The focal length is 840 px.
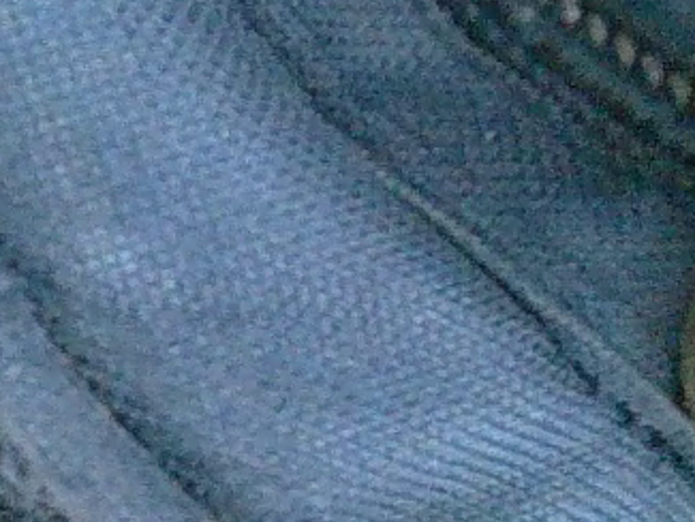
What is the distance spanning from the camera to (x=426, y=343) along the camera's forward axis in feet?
0.189

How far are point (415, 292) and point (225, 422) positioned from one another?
16 millimetres

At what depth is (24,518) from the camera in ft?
0.196

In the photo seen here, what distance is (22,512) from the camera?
0.059m

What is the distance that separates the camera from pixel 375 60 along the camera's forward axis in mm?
57

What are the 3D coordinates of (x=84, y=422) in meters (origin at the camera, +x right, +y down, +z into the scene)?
(-0.018, 0.011, 0.055)

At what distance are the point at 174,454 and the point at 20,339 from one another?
0.013 m

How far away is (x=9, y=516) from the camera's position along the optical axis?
60mm

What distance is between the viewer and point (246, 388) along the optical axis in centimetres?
5.6

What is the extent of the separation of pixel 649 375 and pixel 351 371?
0.068ft

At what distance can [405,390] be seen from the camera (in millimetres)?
58

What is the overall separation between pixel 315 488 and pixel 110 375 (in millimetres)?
16

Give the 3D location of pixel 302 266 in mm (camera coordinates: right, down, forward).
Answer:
(-3, 0, 56)

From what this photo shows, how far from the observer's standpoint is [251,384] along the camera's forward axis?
56 mm

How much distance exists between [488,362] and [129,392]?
25 mm

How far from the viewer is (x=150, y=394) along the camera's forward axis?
2.21 inches

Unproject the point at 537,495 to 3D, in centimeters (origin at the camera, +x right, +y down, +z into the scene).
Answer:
(1.3, 1.7, 6.0)
